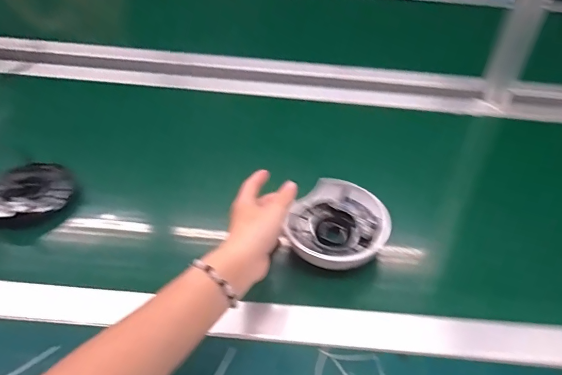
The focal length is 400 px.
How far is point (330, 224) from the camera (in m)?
0.442
